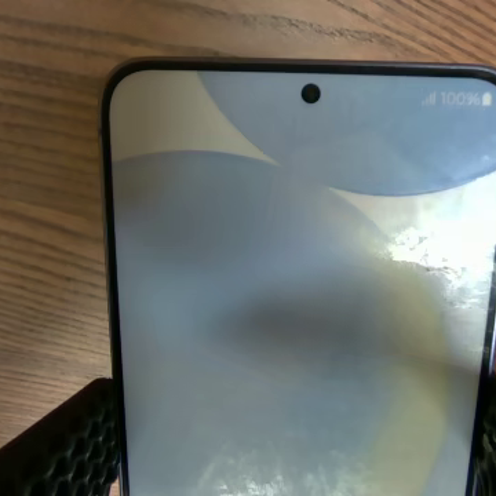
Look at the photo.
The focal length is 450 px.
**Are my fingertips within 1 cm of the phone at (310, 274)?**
nope

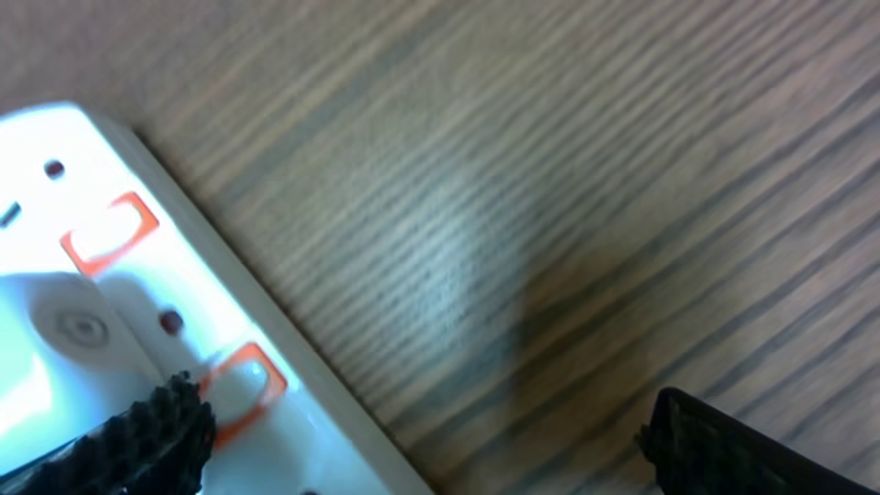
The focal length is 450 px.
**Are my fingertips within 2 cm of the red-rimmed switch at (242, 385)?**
nope

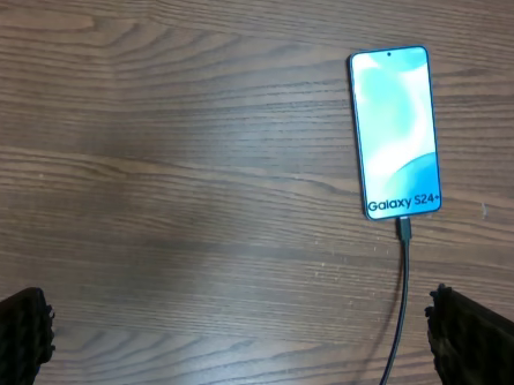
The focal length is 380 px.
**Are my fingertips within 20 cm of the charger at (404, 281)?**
nope

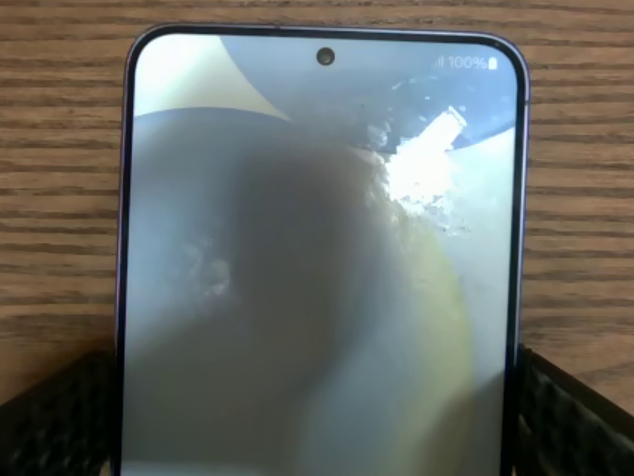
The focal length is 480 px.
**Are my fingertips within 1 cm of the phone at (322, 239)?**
nope

